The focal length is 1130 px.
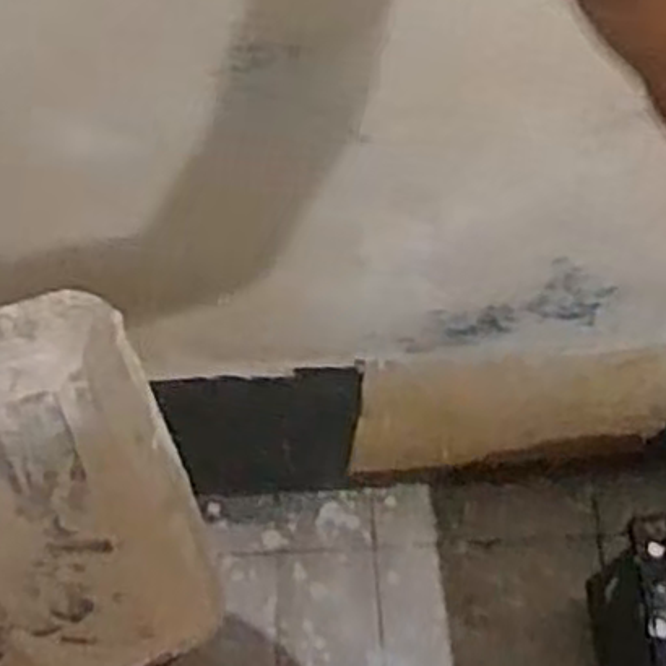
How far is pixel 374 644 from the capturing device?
1422mm

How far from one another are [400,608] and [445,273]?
685 mm

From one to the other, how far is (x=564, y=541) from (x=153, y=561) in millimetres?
1040

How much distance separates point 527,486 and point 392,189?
31.84 inches

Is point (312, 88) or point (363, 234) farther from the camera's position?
point (363, 234)

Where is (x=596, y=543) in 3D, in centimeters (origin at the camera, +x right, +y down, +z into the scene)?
(33.2, 26.6, 145.2)

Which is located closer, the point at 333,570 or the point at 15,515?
the point at 15,515

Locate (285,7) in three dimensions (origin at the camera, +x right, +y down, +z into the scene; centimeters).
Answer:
(-2.5, -16.7, 57.7)

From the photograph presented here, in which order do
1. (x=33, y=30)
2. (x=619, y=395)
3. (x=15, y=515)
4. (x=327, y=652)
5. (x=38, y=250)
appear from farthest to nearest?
1. (x=327, y=652)
2. (x=619, y=395)
3. (x=38, y=250)
4. (x=33, y=30)
5. (x=15, y=515)

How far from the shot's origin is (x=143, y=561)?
1.671ft

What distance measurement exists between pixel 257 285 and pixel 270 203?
0.375ft

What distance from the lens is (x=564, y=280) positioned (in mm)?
926

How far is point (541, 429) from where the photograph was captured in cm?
131.0

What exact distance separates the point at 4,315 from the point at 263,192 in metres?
0.28

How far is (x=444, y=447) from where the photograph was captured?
1328mm

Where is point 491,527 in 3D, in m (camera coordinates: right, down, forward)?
(0.204, 0.251, 1.481)

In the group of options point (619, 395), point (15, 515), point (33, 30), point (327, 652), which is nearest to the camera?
point (15, 515)

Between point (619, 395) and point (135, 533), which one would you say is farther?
point (619, 395)

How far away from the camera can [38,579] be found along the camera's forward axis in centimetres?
50.1

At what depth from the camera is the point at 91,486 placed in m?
0.53

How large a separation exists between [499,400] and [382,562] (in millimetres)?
321

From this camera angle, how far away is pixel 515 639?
1.44 meters

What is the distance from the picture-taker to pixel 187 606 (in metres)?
0.49
